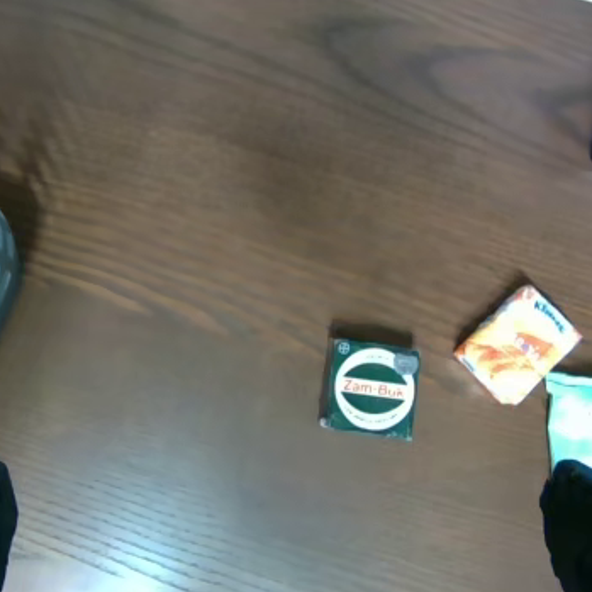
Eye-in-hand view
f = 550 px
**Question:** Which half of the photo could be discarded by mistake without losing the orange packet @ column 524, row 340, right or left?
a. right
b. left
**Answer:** b

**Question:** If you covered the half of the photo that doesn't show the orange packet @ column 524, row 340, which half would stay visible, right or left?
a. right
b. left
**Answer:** a

